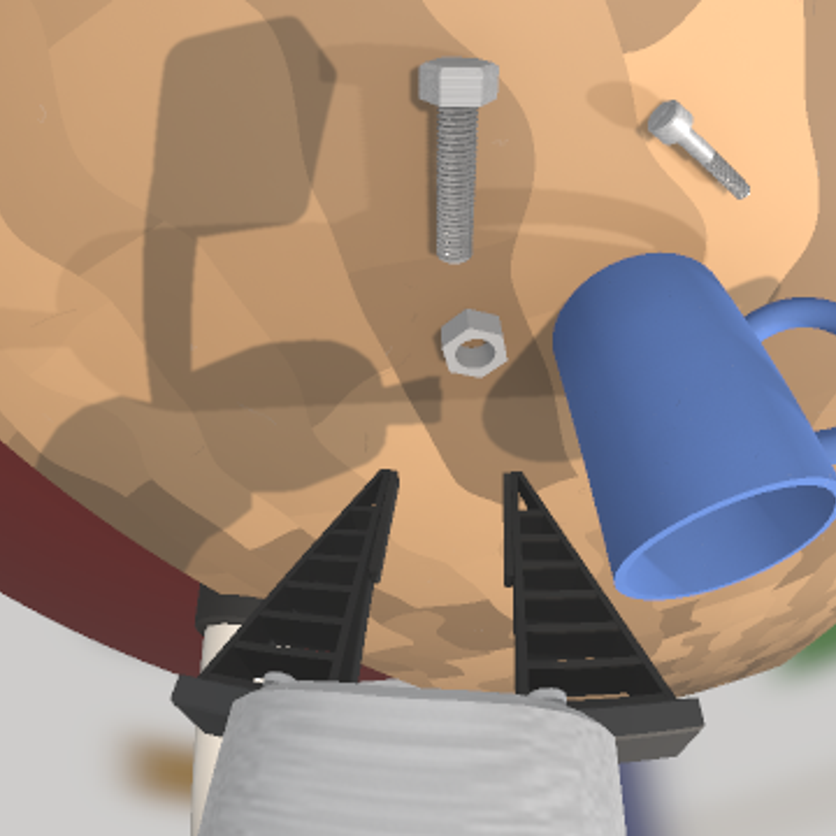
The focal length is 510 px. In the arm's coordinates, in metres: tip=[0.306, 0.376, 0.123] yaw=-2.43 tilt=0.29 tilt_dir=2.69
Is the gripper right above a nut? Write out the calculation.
Nut: at (479, 354)
Going straight down, the gripper lands at: (439, 321)
Gap right in the picture ≈ 0.012 m
Gap up in the picture ≈ -0.012 m
Picture right, in the arm's axes = (cos(yaw), sin(yaw)) = (cos(-2.43), sin(-2.43)) = (-0.757, -0.653)
Picture up, in the arm's axes = (-sin(yaw), cos(yaw)) = (0.653, -0.757)
Move = gap right · picture right + gap up · picture up = 0.012 · (-0.757, -0.653) + (-0.012) · (0.653, -0.757) = (-0.017, 0.001) m
Target = tip + move = (0.306, 0.376) + (-0.017, 0.001) = (0.289, 0.377) m
Distance to move = √((-0.017)² + 0.001²) = 0.017 m
Lined up (within 0.02 m)? 0.017 < 0.02, so yes
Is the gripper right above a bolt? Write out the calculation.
Bolt: at (456, 145)
Going straight down, the gripper lands at: (439, 321)
Gap right in the picture ≈ 0.007 m
Gap up in the picture ≈ 0.064 m
Picture right, in the arm's axes = (cos(yaw), sin(yaw)) = (cos(-2.43), sin(-2.43)) = (-0.757, -0.653)
Picture up, in the arm's axes = (-sin(yaw), cos(yaw)) = (0.653, -0.757)
Move = gap right · picture right + gap up · picture up = 0.007 · (-0.757, -0.653) + 0.064 · (0.653, -0.757) = (0.036, -0.053) m
Target = tip + move = (0.306, 0.376) + (0.036, -0.053) = (0.342, 0.323) m
Distance to move = √(0.036² + (-0.053)²) = 0.064 m
Lined up (within 0.02 m)? 0.064 ≥ 0.02, so no
